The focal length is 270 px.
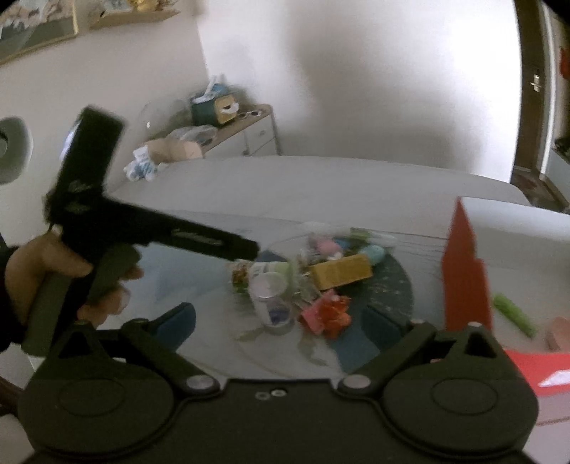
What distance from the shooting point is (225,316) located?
12.55 inches

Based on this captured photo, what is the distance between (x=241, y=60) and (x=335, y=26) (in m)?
0.472

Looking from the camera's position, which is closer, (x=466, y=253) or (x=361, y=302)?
(x=466, y=253)

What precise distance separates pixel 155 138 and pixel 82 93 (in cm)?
35.4

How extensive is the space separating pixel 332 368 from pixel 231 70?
132.8cm

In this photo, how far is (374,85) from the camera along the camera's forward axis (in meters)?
0.933

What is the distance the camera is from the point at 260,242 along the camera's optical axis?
17.18 inches

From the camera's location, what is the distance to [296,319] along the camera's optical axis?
29.3 cm

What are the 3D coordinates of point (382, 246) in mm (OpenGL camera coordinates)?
(138, -1, -348)

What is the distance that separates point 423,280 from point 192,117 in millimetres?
1071

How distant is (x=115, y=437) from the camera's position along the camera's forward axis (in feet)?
0.112

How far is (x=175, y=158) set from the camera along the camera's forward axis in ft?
2.780

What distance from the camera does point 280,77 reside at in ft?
3.435

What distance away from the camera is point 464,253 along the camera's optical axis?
21.8 cm

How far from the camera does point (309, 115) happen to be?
112.9 cm

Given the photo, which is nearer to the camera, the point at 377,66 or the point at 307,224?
the point at 307,224

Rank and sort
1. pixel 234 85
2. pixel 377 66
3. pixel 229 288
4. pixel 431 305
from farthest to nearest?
pixel 234 85, pixel 377 66, pixel 229 288, pixel 431 305

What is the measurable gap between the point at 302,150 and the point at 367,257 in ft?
3.519

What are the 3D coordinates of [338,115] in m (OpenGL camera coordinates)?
(0.254, 0.584, -1.081)

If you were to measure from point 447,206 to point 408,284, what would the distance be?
0.731ft

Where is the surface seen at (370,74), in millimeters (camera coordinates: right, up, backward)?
(373, 718, -906)

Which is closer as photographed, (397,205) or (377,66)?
(397,205)

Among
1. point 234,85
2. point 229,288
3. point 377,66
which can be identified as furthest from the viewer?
point 234,85
